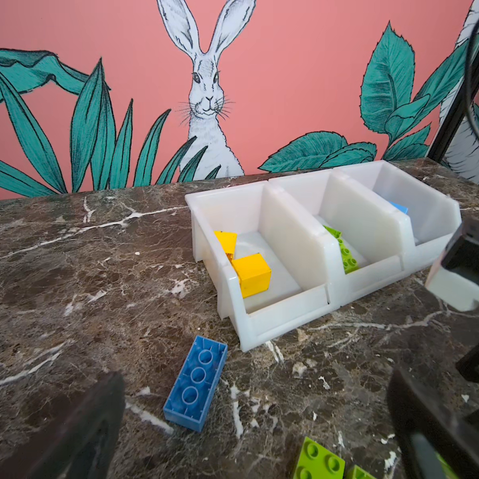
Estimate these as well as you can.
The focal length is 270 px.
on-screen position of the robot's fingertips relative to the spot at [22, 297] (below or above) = below
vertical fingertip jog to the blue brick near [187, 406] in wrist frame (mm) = 126 down
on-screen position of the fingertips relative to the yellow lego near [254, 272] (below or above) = below
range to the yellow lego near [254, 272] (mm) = 313
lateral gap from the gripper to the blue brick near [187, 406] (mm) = 51 left
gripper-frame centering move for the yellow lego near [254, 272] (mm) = 4 right, 93 down
